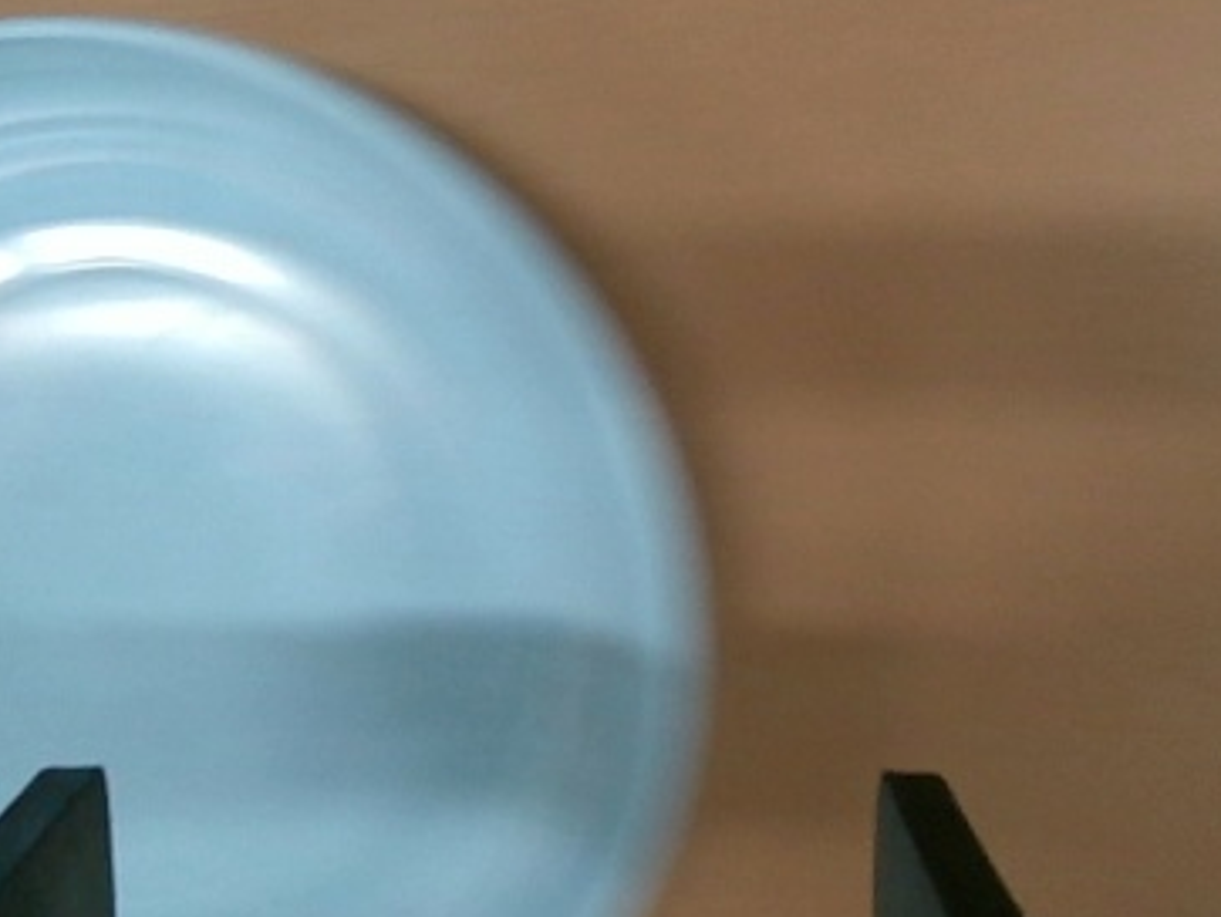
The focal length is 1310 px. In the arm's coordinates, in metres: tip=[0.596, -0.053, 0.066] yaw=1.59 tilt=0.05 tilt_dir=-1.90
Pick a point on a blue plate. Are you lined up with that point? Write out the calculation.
Blue plate: at (59, 389)
Where the gripper would land: (531, 686)
Offset right in the image ≈ -0.082 m
Offset up in the image ≈ 0.053 m
Image right, in the arm's axes = (cos(yaw), sin(yaw)) = (cos(1.59), sin(1.59)) = (-0.019, 1.000)
Image up, in the arm's axes = (-sin(yaw), cos(yaw)) = (-1.000, -0.019)
Move = offset right · image right + offset up · image up = -0.082 · (-0.019, 1.000) + 0.053 · (-1.000, -0.019) = (-0.051, -0.083) m
New position = tip + move = (0.596, -0.053) + (-0.051, -0.083) = (0.545, -0.136) m
Distance to move = √((-0.051)² + (-0.083)²) = 0.097 m
Lined up (within 0.02 m)? 0.097 ≥ 0.02, so no
